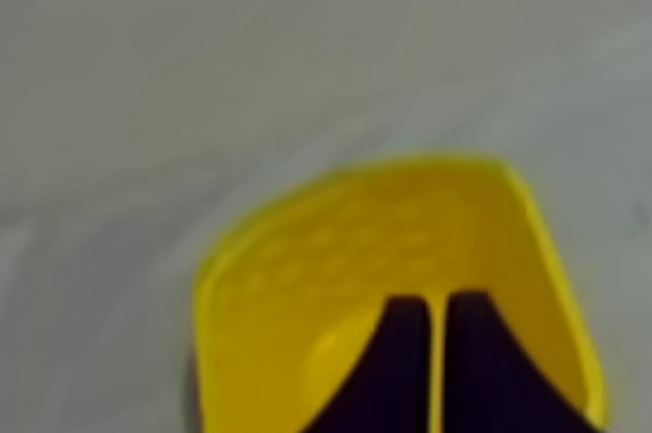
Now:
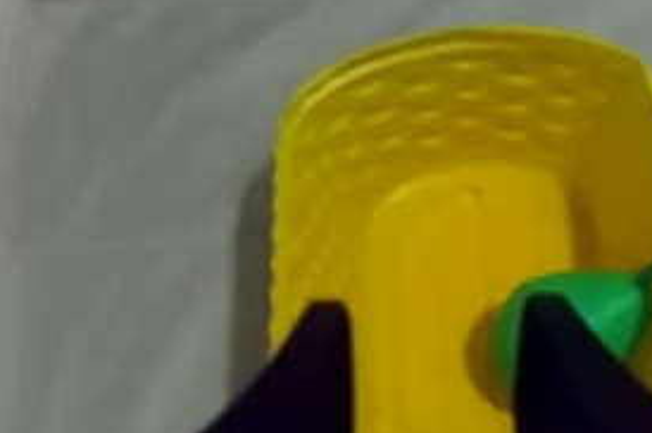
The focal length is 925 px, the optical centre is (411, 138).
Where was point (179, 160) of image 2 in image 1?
[124, 352]
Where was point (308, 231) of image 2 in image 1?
[235, 378]
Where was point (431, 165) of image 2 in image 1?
[347, 310]
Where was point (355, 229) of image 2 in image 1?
[286, 378]
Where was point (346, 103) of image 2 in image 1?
[251, 260]
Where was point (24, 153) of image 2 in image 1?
out of view
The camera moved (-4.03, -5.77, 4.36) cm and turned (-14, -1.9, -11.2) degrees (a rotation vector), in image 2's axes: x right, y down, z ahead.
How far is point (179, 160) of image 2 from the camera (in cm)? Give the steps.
Same point in image 1: (124, 352)
Lens distortion: too large to triangulate
Depth by eye ≈ 60.1 cm
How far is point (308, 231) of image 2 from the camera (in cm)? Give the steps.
Same point in image 1: (235, 378)
Lens distortion: too large to triangulate
Depth by eye ≈ 47.5 cm
